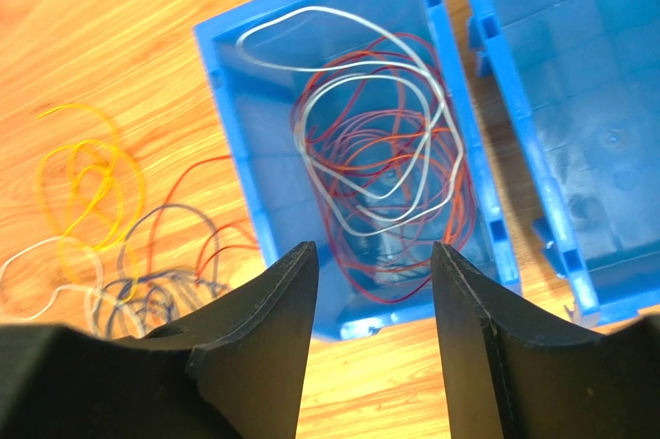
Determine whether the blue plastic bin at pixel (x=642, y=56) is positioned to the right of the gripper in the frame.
yep
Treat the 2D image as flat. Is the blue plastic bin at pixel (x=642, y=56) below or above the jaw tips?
above
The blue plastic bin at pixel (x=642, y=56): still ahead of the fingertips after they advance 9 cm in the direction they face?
yep
